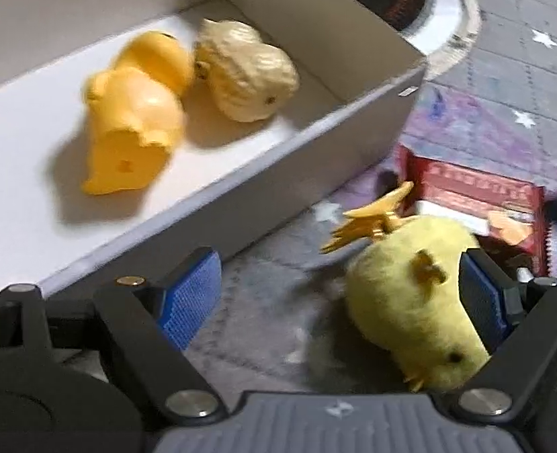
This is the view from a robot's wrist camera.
Which is the closer of the two, the spot at (23, 117) or the spot at (375, 292)?
The spot at (375, 292).
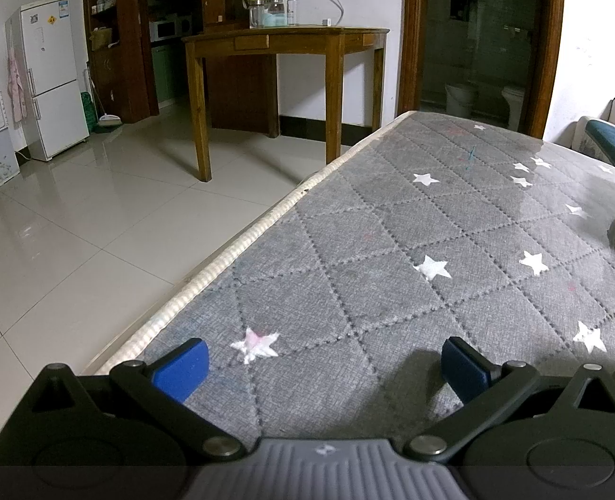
Which is the closer of the two, the spot at (208, 130) or the spot at (253, 366)?
The spot at (253, 366).
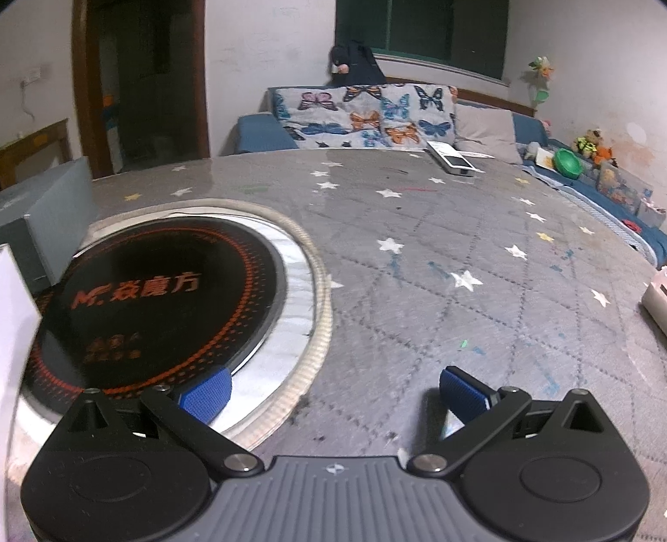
Which is the closer of the two, the spot at (126, 96) or the spot at (448, 219)?
The spot at (448, 219).
